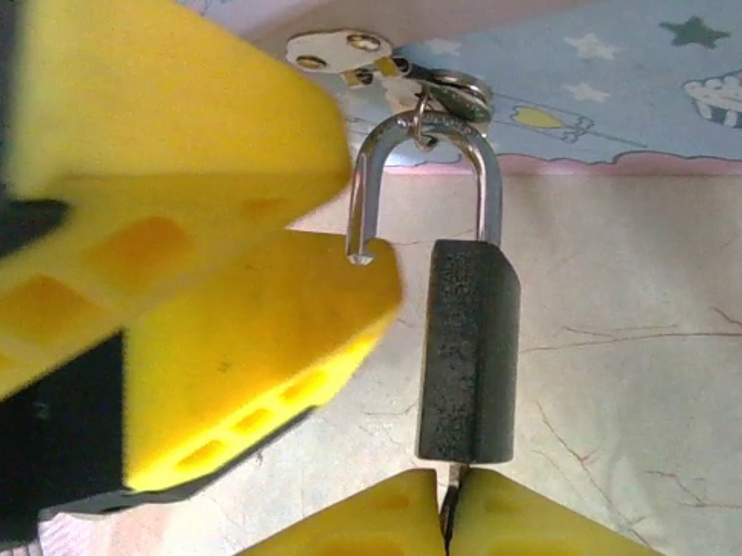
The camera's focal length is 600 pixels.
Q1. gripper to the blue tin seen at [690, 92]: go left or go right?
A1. Right.

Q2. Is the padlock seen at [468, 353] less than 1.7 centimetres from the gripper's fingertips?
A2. No.

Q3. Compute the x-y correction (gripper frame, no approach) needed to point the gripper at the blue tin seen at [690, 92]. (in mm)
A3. Right: 33 millimetres, then up: 59 millimetres.

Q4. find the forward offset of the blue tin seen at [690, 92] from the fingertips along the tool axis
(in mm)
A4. 18 millimetres.

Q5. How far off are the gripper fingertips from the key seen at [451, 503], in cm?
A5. 1.5 centimetres.

